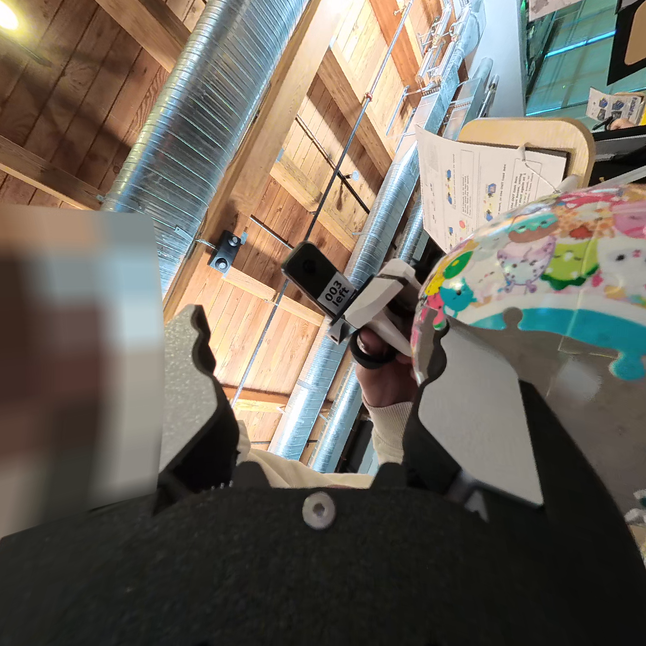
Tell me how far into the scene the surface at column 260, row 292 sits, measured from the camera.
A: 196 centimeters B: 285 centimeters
B
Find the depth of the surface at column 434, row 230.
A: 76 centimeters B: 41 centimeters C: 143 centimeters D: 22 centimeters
A
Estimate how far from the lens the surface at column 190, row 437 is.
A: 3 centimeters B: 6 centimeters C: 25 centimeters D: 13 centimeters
B
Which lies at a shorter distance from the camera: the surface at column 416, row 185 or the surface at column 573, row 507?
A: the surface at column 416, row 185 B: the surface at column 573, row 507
B
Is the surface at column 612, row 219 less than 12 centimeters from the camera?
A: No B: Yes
B
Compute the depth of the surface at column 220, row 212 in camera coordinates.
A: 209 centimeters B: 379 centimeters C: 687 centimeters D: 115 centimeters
A
